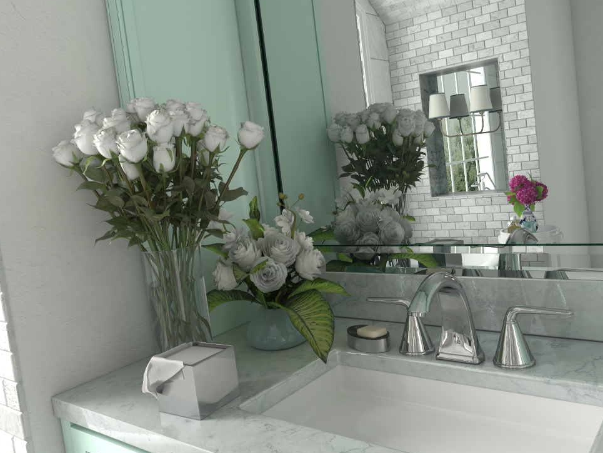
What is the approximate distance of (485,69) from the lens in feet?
4.15

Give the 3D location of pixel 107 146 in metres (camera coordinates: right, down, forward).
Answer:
(-0.37, -0.15, 1.05)

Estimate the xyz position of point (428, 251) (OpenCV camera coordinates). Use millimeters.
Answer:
(322, 62, 1412)

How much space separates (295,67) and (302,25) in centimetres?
12

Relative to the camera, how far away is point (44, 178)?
4.14 feet

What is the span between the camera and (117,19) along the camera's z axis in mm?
1366

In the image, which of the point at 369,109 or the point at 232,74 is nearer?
the point at 369,109

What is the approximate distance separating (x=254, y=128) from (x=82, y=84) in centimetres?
47

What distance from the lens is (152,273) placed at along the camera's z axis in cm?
121

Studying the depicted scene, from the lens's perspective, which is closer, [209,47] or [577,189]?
[577,189]

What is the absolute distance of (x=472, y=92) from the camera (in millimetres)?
1291

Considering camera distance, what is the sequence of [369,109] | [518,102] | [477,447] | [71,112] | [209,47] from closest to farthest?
[477,447]
[518,102]
[71,112]
[369,109]
[209,47]

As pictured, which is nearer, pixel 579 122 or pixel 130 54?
pixel 579 122

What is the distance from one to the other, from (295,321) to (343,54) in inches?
28.7

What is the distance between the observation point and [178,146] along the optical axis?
45.7 inches

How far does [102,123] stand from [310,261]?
58 cm

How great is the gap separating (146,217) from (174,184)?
0.22 m

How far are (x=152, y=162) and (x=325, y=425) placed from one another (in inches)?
26.4

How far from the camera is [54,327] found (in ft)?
4.19

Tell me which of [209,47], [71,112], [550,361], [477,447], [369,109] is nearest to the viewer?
[477,447]

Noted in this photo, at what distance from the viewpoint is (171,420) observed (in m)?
1.07

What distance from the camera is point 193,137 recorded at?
1.17m

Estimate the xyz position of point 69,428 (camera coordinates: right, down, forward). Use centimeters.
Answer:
(-52, 45, 126)
